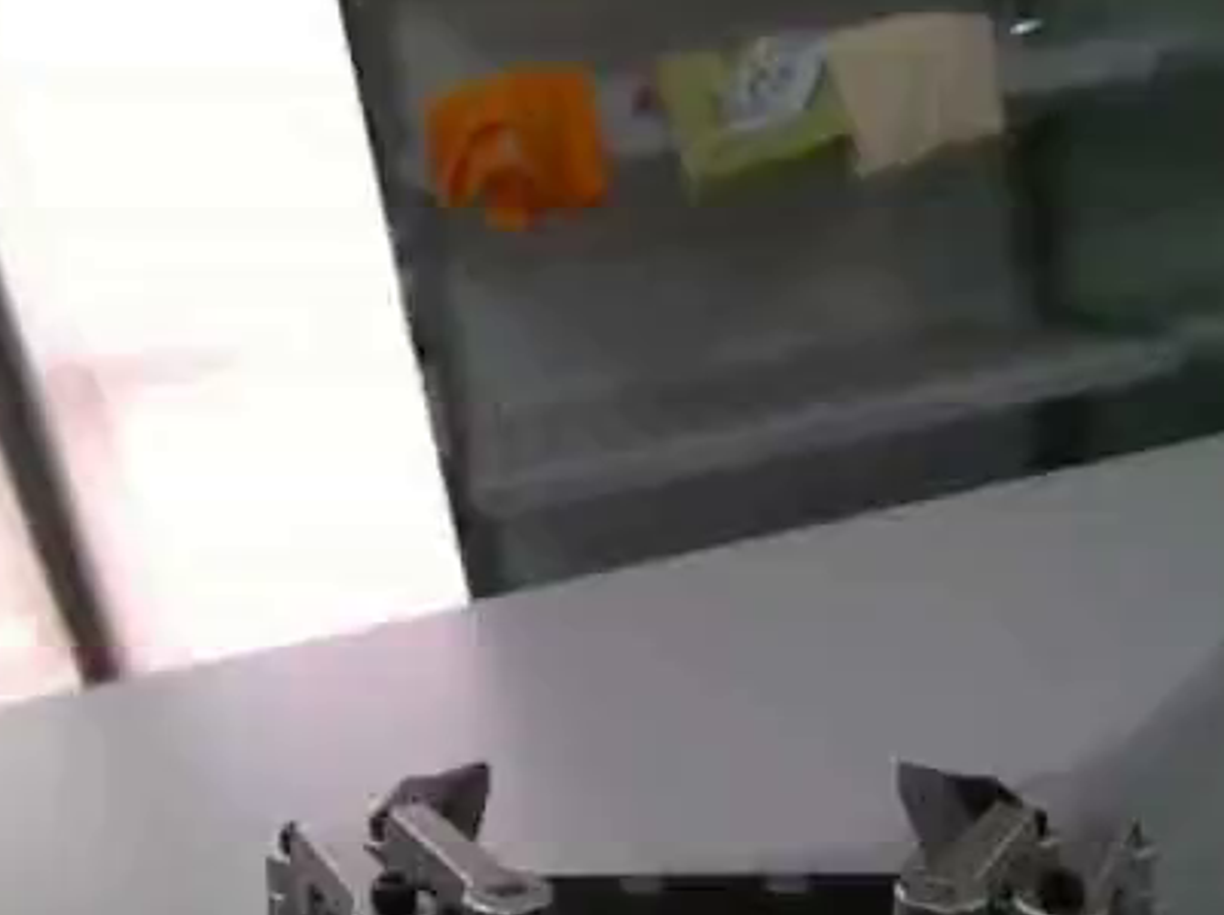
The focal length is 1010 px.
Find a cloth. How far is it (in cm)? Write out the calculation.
Location: (514, 126)
Endpoints: (428, 163), (600, 135)
Size in pixels = √((600 - 428)² + (163 - 135)²) = 174 px
True size ≈ 18.2 cm
Depth = focal length · true size / size in pixels = 1010 · 18.2 / 174 = 105.6 cm
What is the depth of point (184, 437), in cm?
163.8
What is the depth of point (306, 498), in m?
1.69
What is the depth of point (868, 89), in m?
1.10
